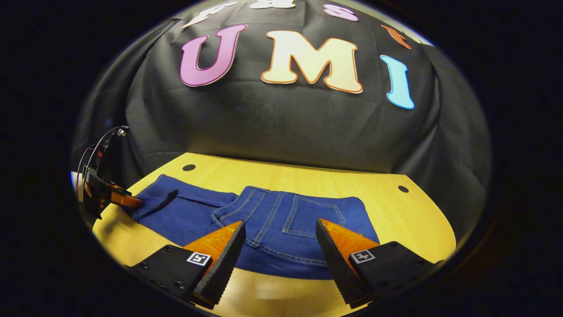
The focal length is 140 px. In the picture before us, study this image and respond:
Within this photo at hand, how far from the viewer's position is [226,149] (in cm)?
55.9

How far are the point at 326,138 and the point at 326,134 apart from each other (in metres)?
0.018

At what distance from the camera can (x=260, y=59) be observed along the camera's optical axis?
0.365m

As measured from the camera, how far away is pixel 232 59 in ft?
1.128

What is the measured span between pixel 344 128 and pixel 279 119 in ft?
0.791

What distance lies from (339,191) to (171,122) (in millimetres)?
796

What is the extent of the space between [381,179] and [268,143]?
513 mm

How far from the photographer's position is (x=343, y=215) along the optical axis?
0.283 meters

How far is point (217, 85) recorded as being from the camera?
16.18 inches

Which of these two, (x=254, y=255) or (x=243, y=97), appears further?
(x=243, y=97)

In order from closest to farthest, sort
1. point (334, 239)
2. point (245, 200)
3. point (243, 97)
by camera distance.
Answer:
point (334, 239), point (245, 200), point (243, 97)

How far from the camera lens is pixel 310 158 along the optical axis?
1.800 ft

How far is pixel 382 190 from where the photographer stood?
0.420 m

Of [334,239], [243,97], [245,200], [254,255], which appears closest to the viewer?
[334,239]

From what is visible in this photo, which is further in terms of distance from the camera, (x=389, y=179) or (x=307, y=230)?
(x=389, y=179)

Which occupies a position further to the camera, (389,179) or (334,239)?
(389,179)

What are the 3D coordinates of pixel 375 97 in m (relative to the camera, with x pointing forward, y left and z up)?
(0.399, -0.357, 0.280)

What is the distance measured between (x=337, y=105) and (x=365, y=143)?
208 mm

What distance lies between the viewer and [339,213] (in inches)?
11.48

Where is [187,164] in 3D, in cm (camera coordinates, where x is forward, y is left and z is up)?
(52.5, 42.2, -1.0)

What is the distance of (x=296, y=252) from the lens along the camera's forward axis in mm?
197

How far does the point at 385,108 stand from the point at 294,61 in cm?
40.1

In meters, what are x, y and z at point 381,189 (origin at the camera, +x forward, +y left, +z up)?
(0.432, -0.377, -0.117)
